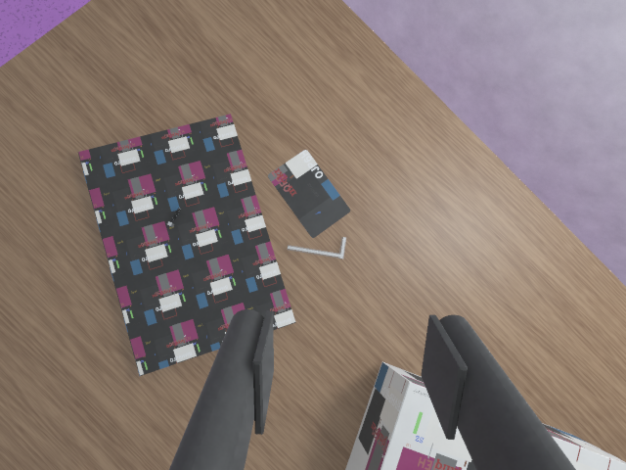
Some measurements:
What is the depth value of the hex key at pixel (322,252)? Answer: ~40.0 centimeters
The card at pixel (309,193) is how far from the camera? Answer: ~41.0 centimeters
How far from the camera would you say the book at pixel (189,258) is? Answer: ~37.6 centimeters
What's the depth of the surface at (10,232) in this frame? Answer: ~37.0 centimeters
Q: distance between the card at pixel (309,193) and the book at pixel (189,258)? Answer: ~14.4 centimeters
